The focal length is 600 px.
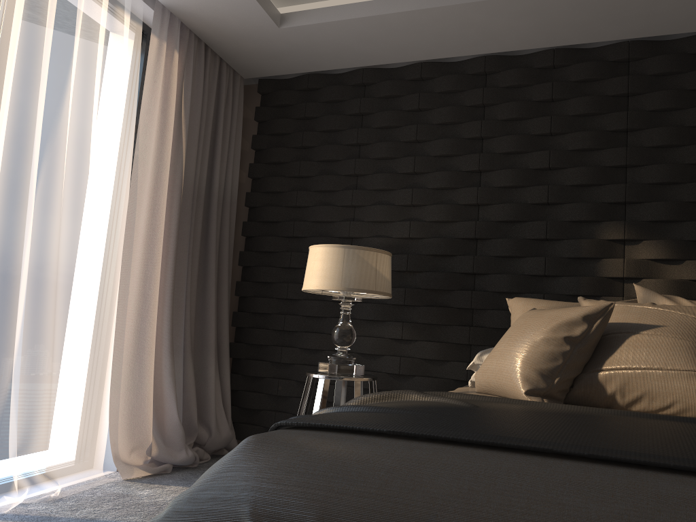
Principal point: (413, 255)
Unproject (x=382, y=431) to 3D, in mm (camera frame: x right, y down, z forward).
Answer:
(-74, 411, 1396)

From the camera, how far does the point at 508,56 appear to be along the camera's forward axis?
3509 mm

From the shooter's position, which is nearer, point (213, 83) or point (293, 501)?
point (293, 501)

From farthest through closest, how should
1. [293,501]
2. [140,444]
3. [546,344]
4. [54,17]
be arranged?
[140,444] → [54,17] → [546,344] → [293,501]

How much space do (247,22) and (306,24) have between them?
343 millimetres

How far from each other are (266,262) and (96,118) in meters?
1.39

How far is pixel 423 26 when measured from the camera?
129 inches

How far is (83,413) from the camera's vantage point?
289 centimetres

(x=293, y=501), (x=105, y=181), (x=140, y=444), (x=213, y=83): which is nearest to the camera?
(x=293, y=501)

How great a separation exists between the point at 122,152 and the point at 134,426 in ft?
4.64

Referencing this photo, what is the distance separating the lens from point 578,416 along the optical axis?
1640 millimetres

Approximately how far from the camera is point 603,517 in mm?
1031

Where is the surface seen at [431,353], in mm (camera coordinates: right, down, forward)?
(98, 557, 3371)

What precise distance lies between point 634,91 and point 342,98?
1766 mm

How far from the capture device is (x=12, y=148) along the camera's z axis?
243 centimetres

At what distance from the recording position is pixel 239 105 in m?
4.11

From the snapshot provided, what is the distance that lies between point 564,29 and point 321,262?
1.79 m

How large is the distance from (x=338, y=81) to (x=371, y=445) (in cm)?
304

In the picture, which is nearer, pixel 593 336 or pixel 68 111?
pixel 593 336

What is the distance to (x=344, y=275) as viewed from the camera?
2.88 metres

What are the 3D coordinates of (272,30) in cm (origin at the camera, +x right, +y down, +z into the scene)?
(-81, -129, 344)

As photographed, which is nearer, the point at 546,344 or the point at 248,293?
the point at 546,344

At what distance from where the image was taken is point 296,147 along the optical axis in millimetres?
3945
